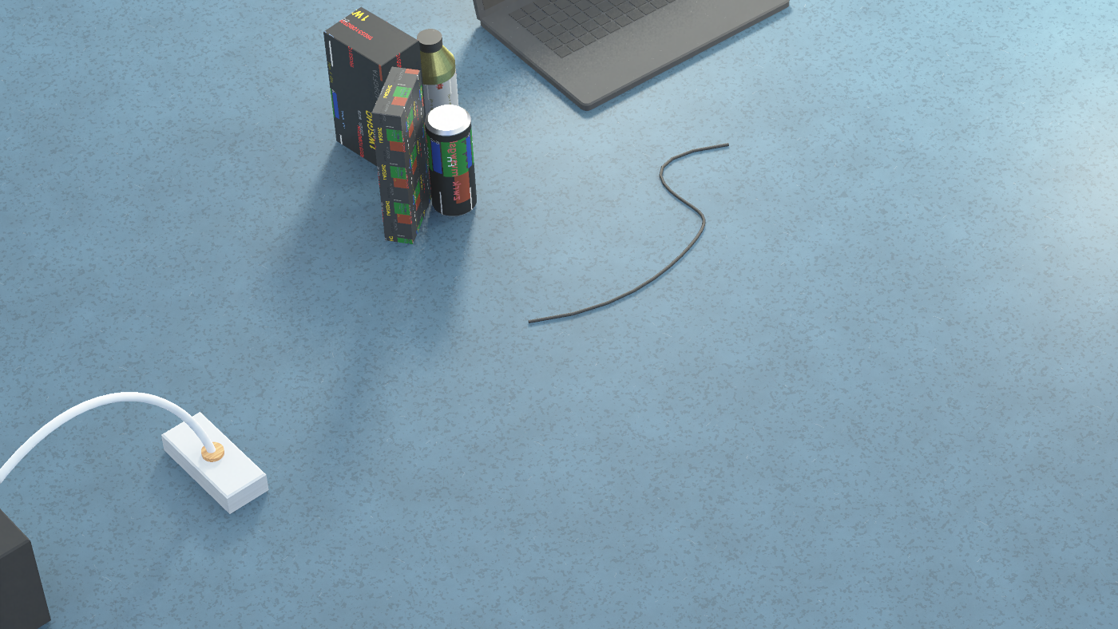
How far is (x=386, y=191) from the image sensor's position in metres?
3.154

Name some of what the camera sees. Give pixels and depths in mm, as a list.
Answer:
- box (402, 155): 3108 mm

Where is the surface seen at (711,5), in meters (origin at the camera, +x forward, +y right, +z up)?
(3.481, 0.193, 0.389)

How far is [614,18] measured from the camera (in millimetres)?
3468

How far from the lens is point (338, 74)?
3.247 metres

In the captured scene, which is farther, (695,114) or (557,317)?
(695,114)

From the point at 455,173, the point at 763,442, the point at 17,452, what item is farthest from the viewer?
the point at 455,173

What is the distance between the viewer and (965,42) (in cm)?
343.1

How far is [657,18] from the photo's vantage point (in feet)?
11.372

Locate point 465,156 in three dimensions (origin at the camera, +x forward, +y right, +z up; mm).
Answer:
(3174, -108, 182)

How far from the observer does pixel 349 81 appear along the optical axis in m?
3.240

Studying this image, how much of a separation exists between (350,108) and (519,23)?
304 millimetres

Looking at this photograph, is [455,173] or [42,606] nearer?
[42,606]

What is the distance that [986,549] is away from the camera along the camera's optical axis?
285.0 cm

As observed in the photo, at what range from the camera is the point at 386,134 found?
3.091 meters

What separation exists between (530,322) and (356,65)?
37.5 centimetres

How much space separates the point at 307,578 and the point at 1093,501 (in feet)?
2.704

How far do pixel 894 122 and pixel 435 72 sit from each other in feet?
1.823
